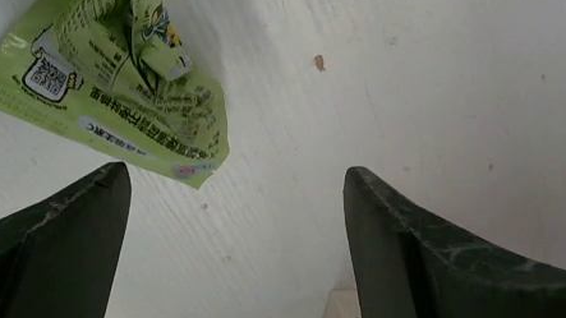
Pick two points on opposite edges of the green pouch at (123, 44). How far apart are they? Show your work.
Physical size ≈ 6.5 cm
Edges: (31, 7), (219, 84)
Size in the image = √((219 − 31)² + (84 − 7)²) = 203 px
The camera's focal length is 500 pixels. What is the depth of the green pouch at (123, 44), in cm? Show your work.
Distance from the camera = focal length × physical size ÷ size in the image = 500 × 6.5 ÷ 203 = 16.0 cm
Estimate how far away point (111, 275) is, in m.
0.133
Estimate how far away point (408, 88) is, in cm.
20.7
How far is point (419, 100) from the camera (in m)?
0.211
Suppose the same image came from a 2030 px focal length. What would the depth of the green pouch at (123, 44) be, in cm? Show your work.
Distance from the camera = focal length × physical size ÷ size in the image = 2030 × 6.5 ÷ 203 = 65.0 cm
